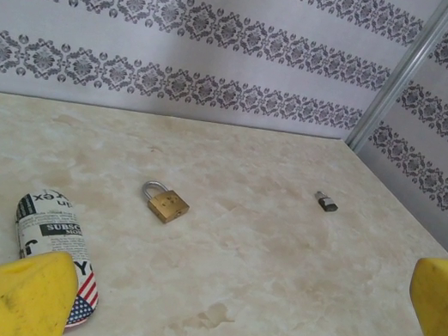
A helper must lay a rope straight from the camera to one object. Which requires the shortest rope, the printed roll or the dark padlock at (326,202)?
The printed roll
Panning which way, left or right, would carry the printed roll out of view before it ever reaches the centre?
Right
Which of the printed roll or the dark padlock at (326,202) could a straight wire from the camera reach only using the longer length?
The dark padlock
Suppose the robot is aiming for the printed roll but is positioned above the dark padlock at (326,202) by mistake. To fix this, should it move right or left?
Left
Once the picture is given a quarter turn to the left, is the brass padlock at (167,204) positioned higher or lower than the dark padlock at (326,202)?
Lower
